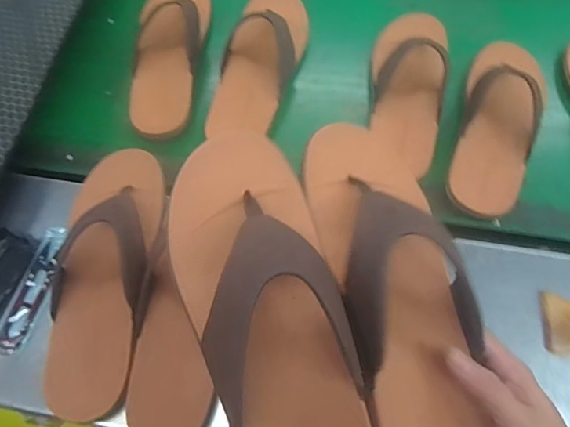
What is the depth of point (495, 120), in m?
0.532
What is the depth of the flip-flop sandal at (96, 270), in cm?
48.1
